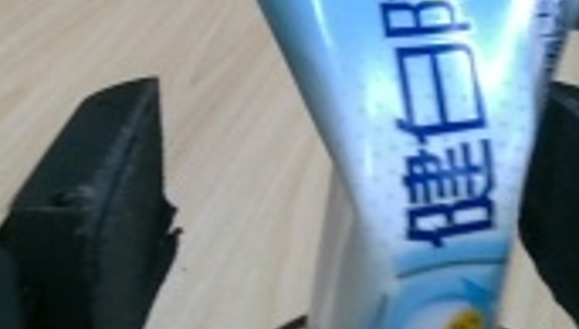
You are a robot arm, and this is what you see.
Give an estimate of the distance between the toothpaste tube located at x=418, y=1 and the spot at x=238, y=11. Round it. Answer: About 0.27 m apart.
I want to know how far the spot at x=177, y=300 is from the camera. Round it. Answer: Estimated at 0.24 m.
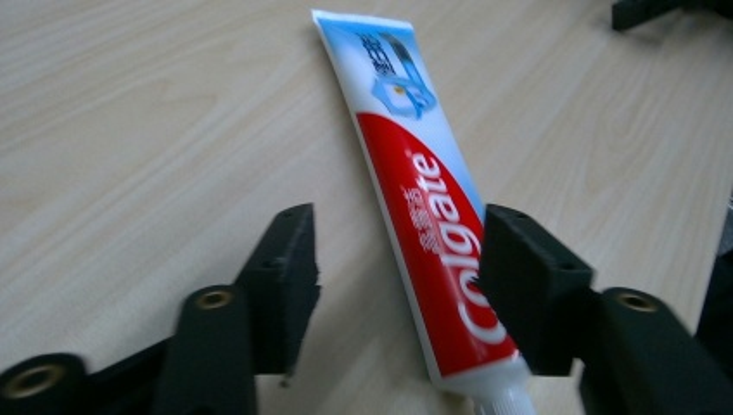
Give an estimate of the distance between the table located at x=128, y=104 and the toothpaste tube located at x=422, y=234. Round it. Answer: About 0.14 m apart.
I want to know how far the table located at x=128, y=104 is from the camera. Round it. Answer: Estimated at 0.16 m.
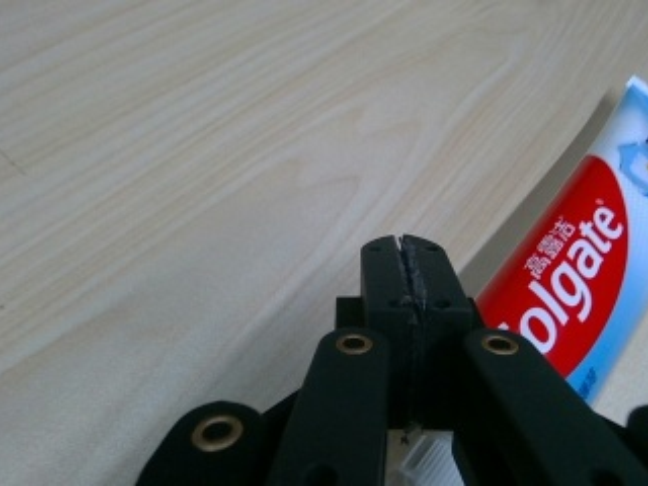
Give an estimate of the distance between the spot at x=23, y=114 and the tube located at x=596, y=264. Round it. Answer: About 0.20 m apart.
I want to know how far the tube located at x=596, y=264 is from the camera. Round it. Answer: Estimated at 0.12 m.
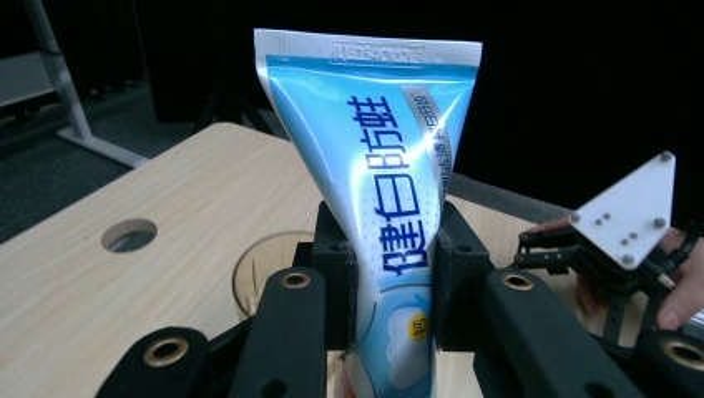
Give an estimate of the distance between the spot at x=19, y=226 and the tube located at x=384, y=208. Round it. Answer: About 1.62 m apart.
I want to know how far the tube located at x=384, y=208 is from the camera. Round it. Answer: Estimated at 0.08 m.
